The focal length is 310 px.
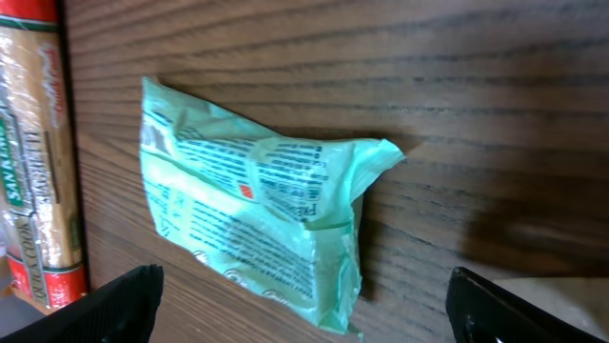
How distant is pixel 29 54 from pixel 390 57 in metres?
0.20

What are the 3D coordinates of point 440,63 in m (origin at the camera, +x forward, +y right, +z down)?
(0.093, 0.042, -0.032)

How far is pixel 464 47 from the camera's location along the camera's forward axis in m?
0.09

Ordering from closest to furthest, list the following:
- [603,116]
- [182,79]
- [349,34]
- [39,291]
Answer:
[603,116] → [349,34] → [182,79] → [39,291]

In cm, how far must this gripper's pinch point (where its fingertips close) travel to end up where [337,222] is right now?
2.2

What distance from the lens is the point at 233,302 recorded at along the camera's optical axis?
6.76 inches

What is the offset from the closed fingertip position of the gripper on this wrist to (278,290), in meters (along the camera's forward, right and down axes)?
(0.021, -0.009, 0.010)

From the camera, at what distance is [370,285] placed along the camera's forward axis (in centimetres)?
12.5

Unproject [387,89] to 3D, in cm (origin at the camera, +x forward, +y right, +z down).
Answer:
(10.3, 2.9, -2.7)

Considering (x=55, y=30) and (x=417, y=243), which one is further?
(x=55, y=30)

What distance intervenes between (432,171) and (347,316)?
0.06 metres

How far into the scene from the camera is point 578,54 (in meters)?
0.08

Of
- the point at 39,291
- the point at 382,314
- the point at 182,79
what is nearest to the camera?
the point at 382,314

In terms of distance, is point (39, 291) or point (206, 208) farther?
point (39, 291)

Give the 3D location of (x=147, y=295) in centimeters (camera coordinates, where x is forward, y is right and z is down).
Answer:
(8.9, -4.5, 3.6)

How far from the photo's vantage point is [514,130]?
0.09 metres

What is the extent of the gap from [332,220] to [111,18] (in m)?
0.16

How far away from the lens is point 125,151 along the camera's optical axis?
0.608ft

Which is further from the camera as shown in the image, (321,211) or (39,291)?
(39,291)

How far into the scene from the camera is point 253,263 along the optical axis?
119 mm

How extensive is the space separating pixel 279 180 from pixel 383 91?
4.6cm

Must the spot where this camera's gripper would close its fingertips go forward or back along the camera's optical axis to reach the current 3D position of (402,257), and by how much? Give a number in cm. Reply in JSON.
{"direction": "forward", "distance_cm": 2.0}

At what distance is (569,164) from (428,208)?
4.0 cm

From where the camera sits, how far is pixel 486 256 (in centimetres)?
10.0

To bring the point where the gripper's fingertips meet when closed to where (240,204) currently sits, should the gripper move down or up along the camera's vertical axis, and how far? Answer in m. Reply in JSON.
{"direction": "up", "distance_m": 0.022}

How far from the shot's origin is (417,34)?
0.09 metres

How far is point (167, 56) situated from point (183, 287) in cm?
13.6
